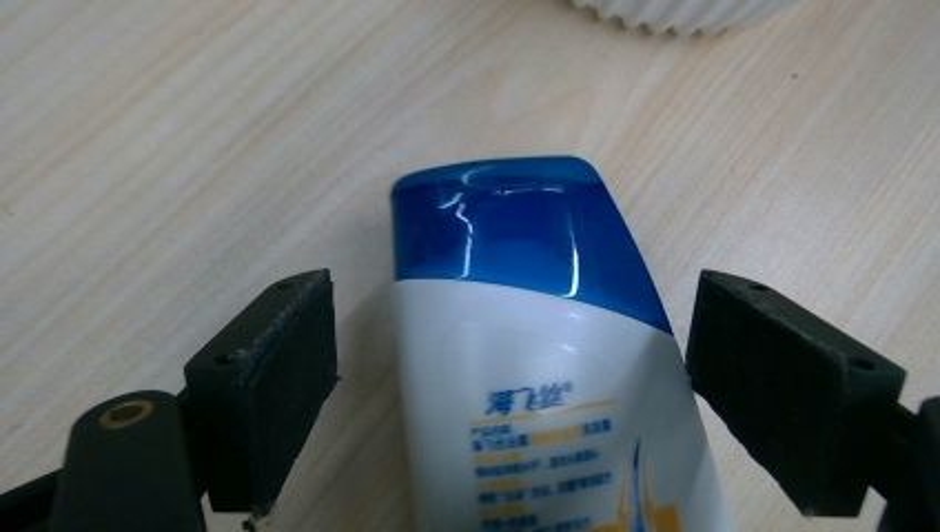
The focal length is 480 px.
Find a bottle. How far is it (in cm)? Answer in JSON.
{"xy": [544, 408], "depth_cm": 7.9}
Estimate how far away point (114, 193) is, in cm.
11.5
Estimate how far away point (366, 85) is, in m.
0.124
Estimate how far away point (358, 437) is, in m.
0.110
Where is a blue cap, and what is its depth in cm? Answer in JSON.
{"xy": [522, 229], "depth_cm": 8.8}
